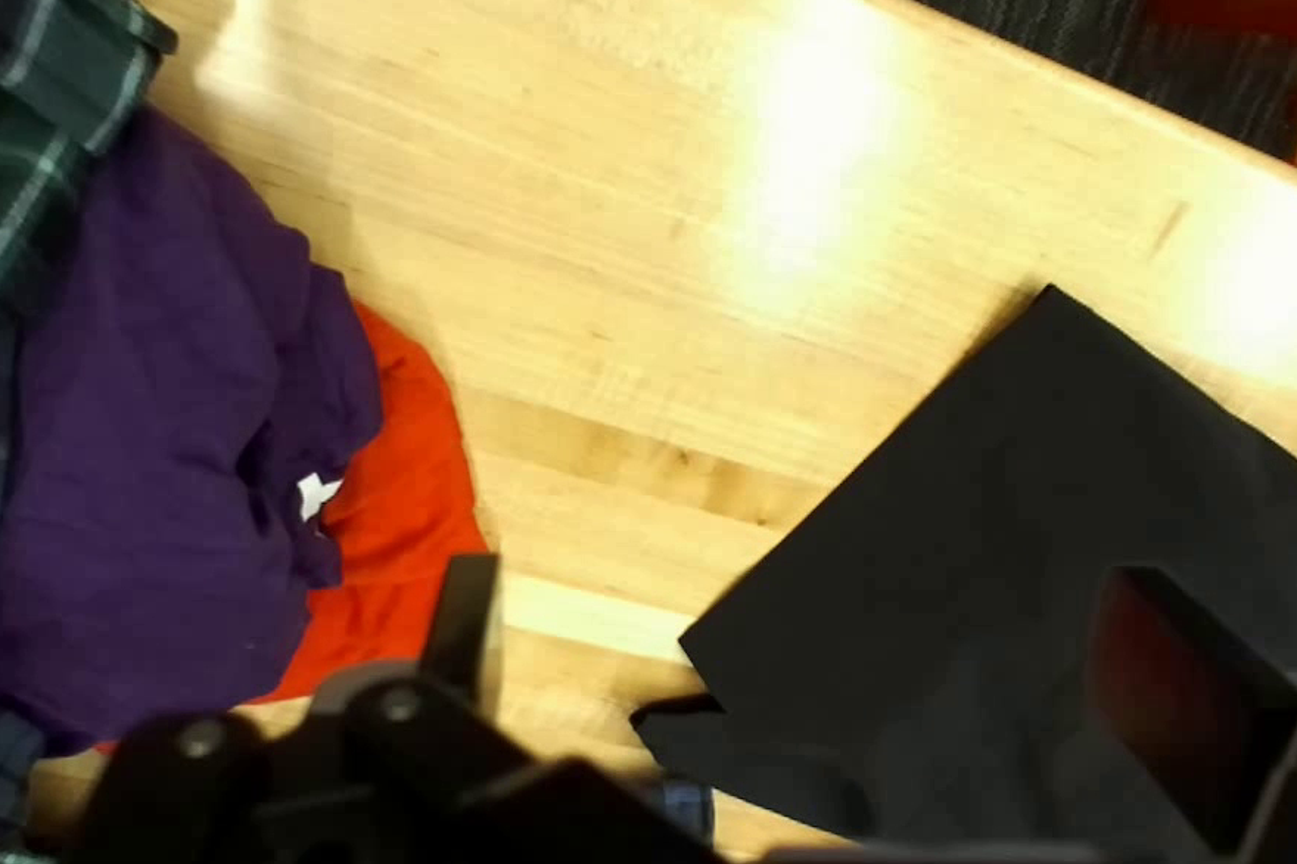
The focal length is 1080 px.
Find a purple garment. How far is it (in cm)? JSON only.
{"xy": [195, 370], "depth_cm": 31.0}
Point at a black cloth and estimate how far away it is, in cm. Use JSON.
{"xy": [895, 721], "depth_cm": 49.2}
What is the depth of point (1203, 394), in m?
0.456
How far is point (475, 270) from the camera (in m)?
0.396
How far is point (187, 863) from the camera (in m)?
0.088
